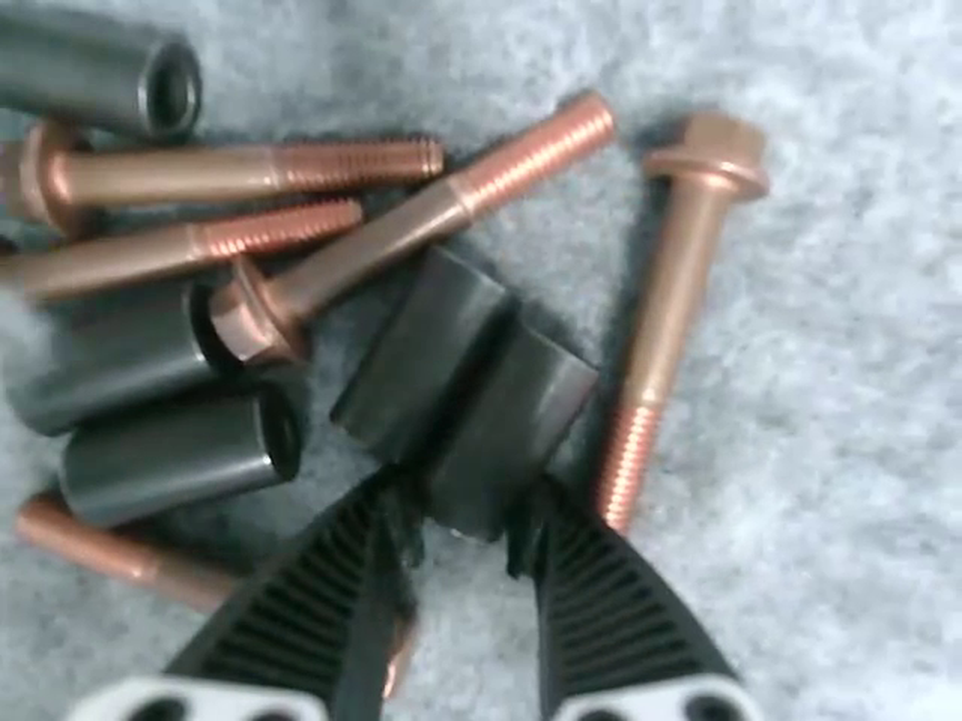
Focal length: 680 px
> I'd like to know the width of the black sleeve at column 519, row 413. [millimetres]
17 mm
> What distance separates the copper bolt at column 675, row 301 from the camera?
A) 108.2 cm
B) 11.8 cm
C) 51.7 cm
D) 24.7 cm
B)
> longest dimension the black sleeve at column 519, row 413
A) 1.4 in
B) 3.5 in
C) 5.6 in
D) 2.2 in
A)
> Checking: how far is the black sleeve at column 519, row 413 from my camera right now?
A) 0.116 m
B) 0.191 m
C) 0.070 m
A)
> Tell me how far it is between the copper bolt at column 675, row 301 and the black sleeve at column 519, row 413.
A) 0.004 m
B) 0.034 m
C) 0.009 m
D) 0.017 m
B)
